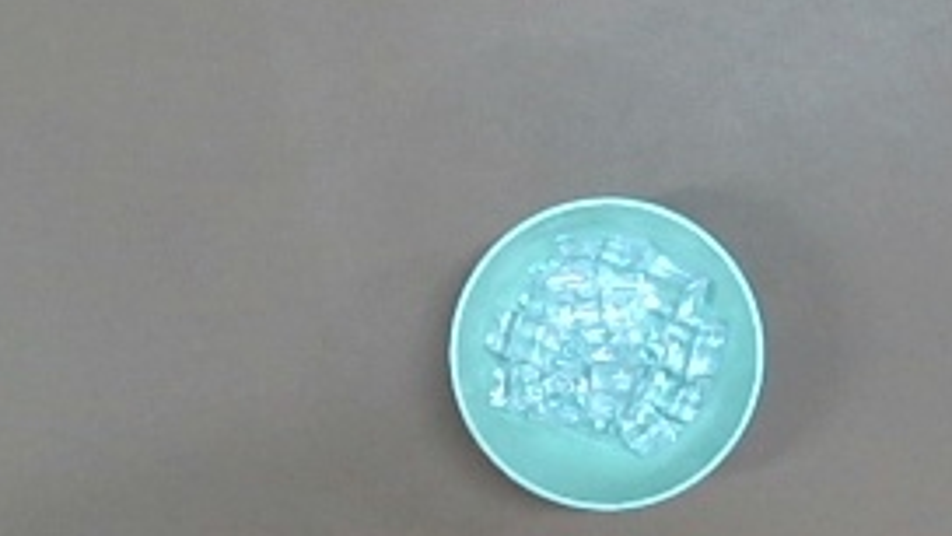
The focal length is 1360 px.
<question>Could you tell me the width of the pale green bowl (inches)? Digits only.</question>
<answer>5.3</answer>
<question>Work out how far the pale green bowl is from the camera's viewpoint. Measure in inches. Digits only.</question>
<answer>23.9</answer>
